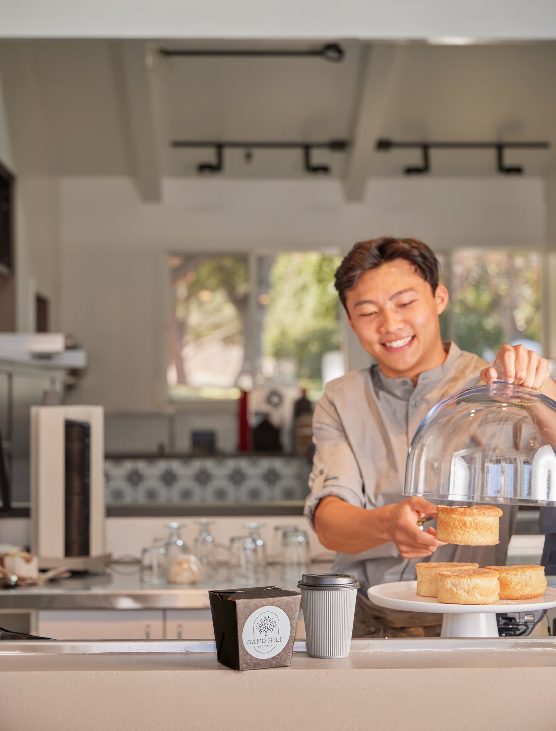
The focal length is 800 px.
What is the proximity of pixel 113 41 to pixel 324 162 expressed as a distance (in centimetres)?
238

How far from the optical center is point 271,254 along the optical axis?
25.5ft

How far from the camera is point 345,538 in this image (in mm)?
1490

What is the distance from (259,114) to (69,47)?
5.35ft

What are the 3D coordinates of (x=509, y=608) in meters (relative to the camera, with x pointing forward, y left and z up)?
(1.14, -0.33, -0.35)

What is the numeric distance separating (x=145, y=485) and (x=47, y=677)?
12.0 ft

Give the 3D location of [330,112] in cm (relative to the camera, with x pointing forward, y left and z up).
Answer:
(680, -44, 215)

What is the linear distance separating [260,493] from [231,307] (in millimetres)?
3197

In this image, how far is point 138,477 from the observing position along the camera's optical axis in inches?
182

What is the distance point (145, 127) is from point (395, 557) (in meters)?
5.55

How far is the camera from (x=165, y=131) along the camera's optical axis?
7016 millimetres

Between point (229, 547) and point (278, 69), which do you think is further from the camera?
point (278, 69)

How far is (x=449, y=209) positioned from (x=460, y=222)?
16cm

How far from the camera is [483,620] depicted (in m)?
1.21

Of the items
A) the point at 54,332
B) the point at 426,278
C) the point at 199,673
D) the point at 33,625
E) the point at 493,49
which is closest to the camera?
the point at 199,673

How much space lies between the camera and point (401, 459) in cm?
161

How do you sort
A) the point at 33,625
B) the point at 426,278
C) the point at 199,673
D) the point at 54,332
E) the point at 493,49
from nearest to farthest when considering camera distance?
the point at 199,673
the point at 426,278
the point at 33,625
the point at 493,49
the point at 54,332

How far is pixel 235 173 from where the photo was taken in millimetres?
7680

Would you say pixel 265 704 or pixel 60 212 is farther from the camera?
pixel 60 212

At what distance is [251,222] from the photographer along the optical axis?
7.74 meters

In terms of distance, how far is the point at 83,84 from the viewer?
654cm

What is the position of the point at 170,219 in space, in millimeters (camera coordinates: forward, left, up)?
(7715, 1034, 1401)

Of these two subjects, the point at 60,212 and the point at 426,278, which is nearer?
the point at 426,278
